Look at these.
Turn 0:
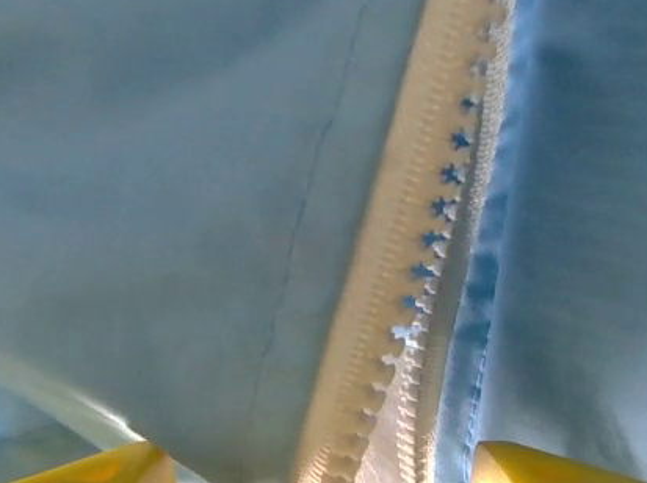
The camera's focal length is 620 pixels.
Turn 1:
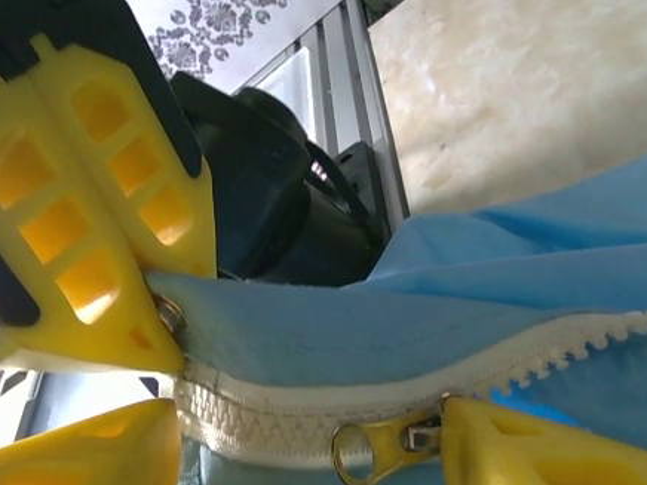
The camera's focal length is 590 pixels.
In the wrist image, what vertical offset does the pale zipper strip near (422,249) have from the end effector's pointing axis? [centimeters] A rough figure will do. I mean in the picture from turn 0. In tool coordinates, the vertical delta from the gripper's pointing axis to the pale zipper strip near (422,249) is 3cm up.
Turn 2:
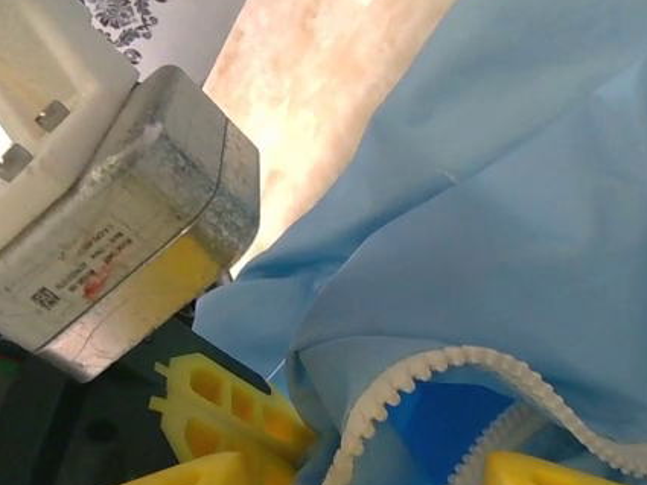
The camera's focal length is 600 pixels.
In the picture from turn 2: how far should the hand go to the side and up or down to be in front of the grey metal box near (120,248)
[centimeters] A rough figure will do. The gripper is lined up with the grey metal box near (120,248) once it moves 4cm left and 4cm up.
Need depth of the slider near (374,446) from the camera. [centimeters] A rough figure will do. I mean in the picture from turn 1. Seen from the camera, the slider near (374,446) lies at a depth of 10cm.
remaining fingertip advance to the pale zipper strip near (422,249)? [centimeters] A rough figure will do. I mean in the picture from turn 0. The forward offset of the pale zipper strip near (422,249) from the gripper's fingertips along the gripper's axis is 1cm.
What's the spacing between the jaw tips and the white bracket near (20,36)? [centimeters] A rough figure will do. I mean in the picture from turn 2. Measured at the fingertips, my distance to the white bracket near (20,36) is 9cm.
